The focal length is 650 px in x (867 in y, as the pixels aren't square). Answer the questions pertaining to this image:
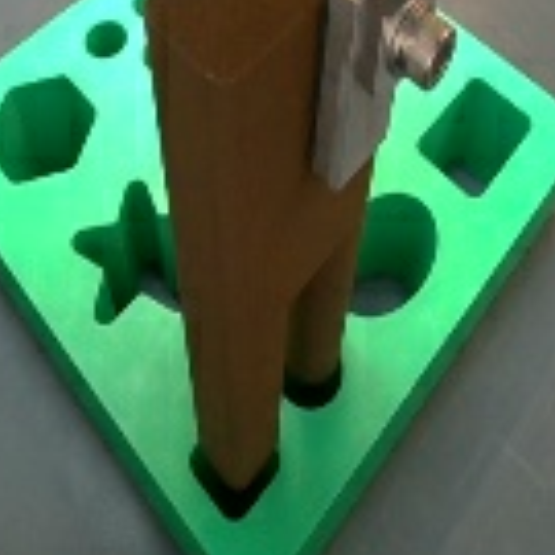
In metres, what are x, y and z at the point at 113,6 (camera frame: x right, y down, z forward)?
(-0.088, -0.109, 0.337)

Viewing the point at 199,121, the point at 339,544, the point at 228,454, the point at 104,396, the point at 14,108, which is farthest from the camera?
the point at 14,108

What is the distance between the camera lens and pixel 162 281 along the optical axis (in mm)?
326

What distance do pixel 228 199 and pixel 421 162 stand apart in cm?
18.8

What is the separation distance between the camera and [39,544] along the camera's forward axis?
273 mm

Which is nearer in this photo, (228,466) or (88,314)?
(228,466)

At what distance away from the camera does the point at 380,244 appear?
0.31 m

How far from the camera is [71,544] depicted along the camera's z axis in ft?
0.90

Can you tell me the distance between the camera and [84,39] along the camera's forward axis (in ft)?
1.07

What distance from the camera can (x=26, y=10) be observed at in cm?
40.9

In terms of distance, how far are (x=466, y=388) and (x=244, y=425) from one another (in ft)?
0.49

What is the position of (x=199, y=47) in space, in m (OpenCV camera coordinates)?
(-0.014, -0.031, 0.114)

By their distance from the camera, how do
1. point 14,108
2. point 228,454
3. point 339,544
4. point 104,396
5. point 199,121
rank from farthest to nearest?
point 14,108 → point 339,544 → point 104,396 → point 228,454 → point 199,121

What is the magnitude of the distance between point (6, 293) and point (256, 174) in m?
0.23

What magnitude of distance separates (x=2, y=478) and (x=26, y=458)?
0.47 inches

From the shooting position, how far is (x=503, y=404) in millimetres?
307

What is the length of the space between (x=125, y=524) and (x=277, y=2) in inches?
8.23

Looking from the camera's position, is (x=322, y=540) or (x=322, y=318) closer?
(x=322, y=318)

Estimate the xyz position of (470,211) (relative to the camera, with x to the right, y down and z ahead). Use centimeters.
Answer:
(8.6, -2.2, 29.0)

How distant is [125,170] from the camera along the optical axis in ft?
0.96

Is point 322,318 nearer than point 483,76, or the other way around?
point 322,318

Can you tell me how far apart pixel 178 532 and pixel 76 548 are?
5.4 cm

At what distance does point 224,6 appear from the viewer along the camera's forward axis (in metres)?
0.12
